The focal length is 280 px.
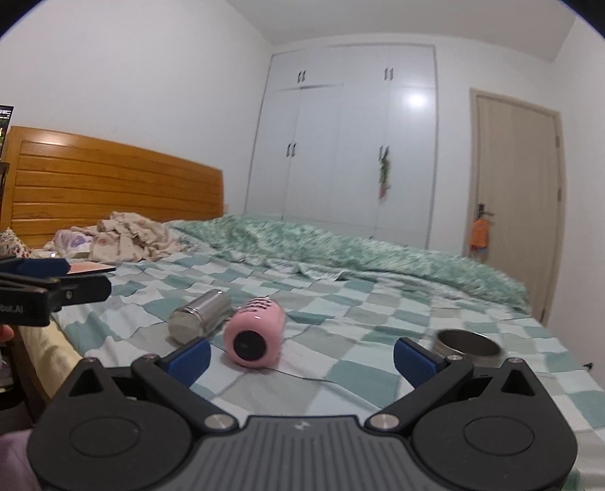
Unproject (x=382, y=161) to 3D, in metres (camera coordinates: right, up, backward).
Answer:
(0.616, 0.893, -2.083)

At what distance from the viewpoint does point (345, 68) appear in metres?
2.087

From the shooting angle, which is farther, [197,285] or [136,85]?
[136,85]

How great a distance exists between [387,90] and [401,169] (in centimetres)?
76.2

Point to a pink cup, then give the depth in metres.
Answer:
(254,336), 0.348 metres

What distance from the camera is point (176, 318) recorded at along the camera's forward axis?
1.243ft

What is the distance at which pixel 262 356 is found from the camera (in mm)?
351

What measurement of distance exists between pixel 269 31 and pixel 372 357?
122.42 inches

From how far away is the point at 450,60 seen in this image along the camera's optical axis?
170.3 cm

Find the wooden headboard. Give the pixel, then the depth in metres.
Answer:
(114, 181), 1.252 metres

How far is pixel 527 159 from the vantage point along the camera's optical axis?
5.213 feet

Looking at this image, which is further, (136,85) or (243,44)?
(243,44)

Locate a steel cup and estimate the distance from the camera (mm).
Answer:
[200,315], 390 mm

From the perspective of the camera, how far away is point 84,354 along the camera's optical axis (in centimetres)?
27.5

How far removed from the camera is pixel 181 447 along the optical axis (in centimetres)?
4.5

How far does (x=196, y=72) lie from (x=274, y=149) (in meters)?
1.062

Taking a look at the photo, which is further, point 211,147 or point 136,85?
point 211,147

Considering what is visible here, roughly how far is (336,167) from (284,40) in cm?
165.6

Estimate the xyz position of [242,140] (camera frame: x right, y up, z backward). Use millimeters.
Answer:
(-589, 1220, -2366)

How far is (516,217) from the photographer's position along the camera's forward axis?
1696 mm
